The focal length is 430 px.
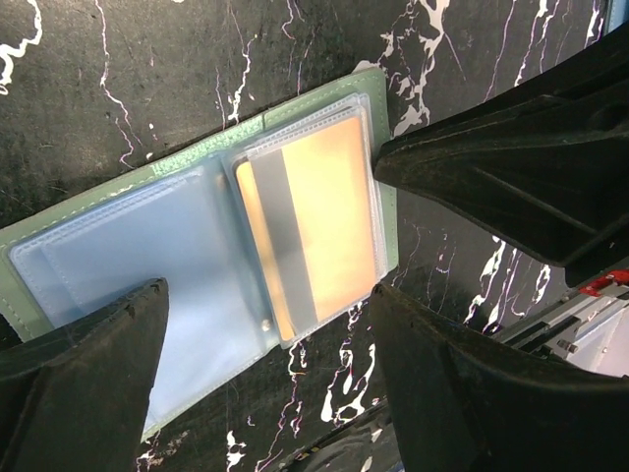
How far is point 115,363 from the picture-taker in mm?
97

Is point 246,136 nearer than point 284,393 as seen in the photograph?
Yes

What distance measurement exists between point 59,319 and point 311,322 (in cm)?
10.4

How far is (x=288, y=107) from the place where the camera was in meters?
0.155

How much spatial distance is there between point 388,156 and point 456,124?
0.027 m

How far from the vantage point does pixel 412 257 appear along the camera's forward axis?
0.251 meters

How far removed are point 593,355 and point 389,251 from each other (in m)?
0.591

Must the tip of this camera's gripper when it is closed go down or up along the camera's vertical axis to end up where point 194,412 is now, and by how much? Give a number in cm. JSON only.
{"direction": "down", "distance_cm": 6.0}

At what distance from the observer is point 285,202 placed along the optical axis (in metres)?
0.158

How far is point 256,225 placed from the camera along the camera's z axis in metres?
0.154

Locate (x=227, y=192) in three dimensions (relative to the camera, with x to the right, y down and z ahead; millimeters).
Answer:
(-31, -15, 148)

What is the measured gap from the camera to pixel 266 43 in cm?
14.4

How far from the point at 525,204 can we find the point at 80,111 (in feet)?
0.515

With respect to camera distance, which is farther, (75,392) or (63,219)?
(63,219)

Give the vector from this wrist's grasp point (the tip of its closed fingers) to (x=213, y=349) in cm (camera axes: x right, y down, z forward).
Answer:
(-2.4, 2.7, 2.2)

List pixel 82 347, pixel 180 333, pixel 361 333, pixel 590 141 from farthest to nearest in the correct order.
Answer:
pixel 361 333
pixel 180 333
pixel 590 141
pixel 82 347

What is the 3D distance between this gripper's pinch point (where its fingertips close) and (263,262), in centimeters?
1.8

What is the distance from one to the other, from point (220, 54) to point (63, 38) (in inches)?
1.84

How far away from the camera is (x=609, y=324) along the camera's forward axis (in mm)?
634

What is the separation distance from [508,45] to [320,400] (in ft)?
0.721

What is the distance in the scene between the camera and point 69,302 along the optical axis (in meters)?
0.124

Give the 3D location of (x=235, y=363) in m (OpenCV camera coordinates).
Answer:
(-0.034, 0.055, 0.180)

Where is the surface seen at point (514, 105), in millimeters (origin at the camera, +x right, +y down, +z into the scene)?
(67, -44, 150)

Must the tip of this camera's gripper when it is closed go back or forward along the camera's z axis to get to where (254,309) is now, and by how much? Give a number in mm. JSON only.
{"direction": "forward", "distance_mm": 26}

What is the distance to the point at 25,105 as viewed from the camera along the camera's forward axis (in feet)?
0.344

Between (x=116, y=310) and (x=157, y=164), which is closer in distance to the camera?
(x=116, y=310)

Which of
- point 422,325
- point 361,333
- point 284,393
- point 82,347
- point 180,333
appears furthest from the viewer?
point 361,333
